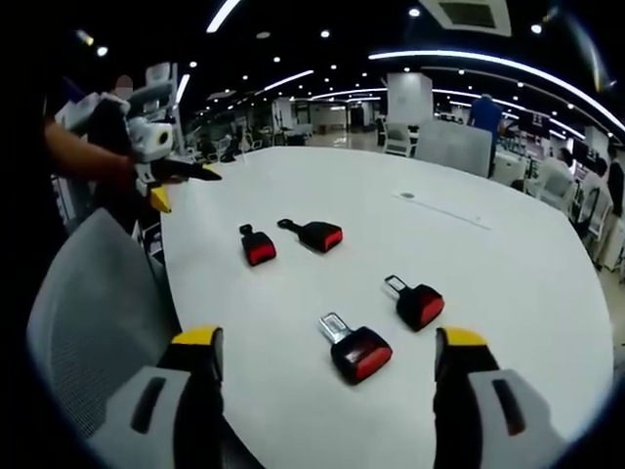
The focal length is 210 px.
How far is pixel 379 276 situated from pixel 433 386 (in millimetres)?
176

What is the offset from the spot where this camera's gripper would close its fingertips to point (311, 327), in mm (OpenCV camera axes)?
(-14, 43, 100)

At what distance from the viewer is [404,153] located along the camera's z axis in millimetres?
2514

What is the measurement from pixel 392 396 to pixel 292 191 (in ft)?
1.94

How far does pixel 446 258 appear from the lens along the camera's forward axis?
0.30m

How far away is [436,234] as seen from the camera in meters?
0.37

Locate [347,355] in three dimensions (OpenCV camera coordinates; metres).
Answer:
(0.026, 0.108, 0.168)

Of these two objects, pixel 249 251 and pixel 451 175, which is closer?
pixel 249 251

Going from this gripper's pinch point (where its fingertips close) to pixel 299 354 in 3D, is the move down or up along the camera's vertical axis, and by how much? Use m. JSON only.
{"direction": "down", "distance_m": 0.063}

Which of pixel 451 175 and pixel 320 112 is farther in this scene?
pixel 320 112

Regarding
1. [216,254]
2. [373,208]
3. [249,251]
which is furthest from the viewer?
[373,208]

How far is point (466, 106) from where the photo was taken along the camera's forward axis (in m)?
3.83

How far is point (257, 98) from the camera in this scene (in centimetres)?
492.7

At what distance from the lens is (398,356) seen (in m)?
0.18

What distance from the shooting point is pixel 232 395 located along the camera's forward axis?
15.1 cm

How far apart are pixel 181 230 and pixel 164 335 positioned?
355mm

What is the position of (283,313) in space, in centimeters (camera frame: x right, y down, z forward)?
(-4.5, 9.4, 24.7)

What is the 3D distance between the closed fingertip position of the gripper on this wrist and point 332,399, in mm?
93

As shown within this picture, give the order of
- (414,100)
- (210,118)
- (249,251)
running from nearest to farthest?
1. (249,251)
2. (414,100)
3. (210,118)

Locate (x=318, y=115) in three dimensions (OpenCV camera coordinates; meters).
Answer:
(-0.023, -3.777, 5.521)

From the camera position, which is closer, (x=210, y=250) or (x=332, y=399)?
(x=332, y=399)

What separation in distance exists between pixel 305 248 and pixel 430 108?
5.66 m

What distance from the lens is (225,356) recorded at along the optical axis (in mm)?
191

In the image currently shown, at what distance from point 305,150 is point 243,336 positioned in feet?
4.49

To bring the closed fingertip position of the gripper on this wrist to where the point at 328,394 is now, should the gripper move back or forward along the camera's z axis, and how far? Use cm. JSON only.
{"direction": "forward", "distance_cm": 2.9}

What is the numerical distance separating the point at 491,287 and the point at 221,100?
6.75 metres

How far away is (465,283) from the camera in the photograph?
0.822ft
